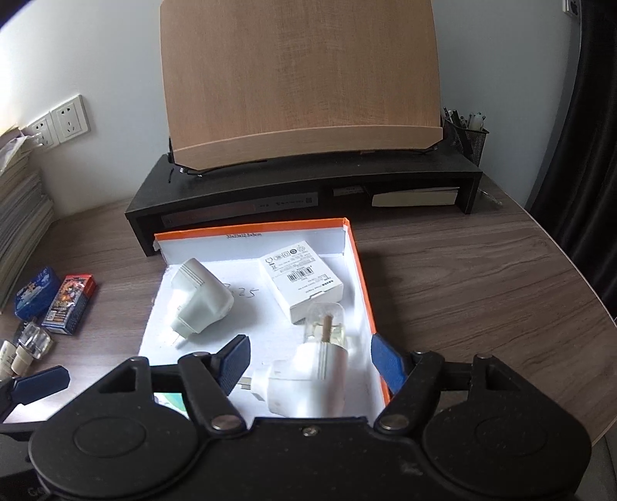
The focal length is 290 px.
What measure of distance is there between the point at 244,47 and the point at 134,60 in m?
0.236

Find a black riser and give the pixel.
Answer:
(308, 192)

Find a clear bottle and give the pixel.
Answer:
(316,328)

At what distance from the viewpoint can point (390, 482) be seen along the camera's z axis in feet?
0.131

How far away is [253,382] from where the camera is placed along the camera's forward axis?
0.197m

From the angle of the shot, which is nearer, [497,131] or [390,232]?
[390,232]

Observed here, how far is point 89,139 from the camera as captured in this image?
397 millimetres

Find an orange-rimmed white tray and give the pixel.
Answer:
(254, 334)

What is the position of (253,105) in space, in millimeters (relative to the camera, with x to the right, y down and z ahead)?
(-74, -215, 327)

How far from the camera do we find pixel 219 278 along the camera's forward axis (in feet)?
1.049

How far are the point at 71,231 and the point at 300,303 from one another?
0.524 meters

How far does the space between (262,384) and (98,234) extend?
1.436 feet

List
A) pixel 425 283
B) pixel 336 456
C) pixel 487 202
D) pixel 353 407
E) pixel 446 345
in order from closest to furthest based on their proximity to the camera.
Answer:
1. pixel 336 456
2. pixel 353 407
3. pixel 446 345
4. pixel 425 283
5. pixel 487 202

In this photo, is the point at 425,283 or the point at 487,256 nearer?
the point at 425,283

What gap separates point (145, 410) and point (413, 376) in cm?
7.2

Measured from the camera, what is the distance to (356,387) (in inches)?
8.83

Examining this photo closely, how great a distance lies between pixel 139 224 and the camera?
12.74 inches

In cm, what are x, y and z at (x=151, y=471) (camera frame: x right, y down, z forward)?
(-2.9, 3.7, 3.7)

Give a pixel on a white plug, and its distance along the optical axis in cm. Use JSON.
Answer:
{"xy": [198, 303], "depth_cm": 24.5}

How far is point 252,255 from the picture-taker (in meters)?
0.335

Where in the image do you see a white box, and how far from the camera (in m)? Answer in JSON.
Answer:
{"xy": [301, 279], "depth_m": 0.279}

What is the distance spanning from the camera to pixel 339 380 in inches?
7.41
